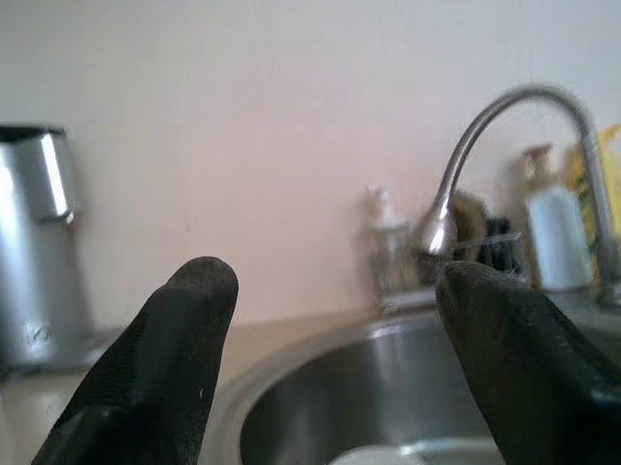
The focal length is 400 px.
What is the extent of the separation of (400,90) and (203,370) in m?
0.609

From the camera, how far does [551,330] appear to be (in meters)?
0.064

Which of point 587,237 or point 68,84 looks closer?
point 587,237

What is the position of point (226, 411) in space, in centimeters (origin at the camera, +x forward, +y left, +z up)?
(33.5, 7.4, -15.1)

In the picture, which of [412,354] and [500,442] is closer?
[500,442]

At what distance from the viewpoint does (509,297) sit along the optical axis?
0.242 feet

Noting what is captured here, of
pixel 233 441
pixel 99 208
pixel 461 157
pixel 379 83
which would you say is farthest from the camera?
pixel 99 208

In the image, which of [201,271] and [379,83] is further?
[379,83]

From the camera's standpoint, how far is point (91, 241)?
786mm

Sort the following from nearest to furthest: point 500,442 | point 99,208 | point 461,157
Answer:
point 500,442
point 461,157
point 99,208

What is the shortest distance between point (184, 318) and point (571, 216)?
560 millimetres

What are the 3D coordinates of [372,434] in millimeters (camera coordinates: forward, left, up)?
(481, -71, -246)

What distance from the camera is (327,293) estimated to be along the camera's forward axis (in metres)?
0.658

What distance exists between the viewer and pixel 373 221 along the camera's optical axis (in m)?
0.627

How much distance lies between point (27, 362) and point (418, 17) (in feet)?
2.670

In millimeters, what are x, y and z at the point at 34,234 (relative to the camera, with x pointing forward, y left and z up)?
(658, 466, -3)

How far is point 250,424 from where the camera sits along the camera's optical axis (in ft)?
1.088

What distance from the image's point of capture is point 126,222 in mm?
764

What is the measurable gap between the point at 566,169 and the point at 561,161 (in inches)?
0.71

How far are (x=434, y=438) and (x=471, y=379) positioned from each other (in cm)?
47.9

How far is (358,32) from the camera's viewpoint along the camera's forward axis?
62.2cm

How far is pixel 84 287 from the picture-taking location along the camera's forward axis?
74.1cm

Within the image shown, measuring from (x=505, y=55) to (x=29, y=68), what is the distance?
2.976ft
